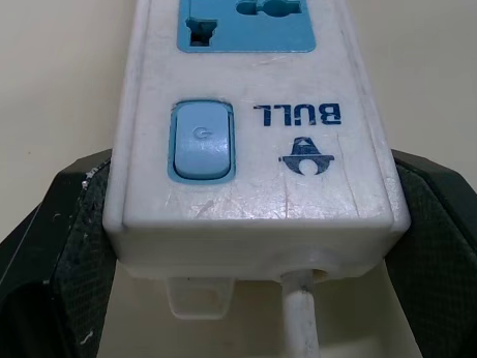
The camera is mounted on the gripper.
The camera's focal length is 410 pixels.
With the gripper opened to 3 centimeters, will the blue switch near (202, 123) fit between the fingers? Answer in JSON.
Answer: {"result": true}
